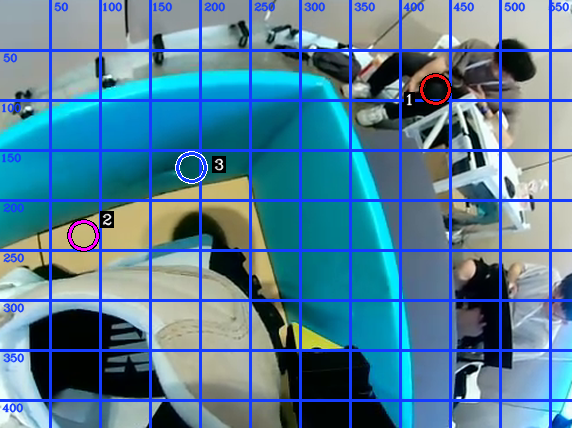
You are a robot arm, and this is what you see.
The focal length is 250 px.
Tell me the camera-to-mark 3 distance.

0.161 m

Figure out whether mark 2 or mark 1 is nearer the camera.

mark 2

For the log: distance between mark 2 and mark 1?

1.507 m

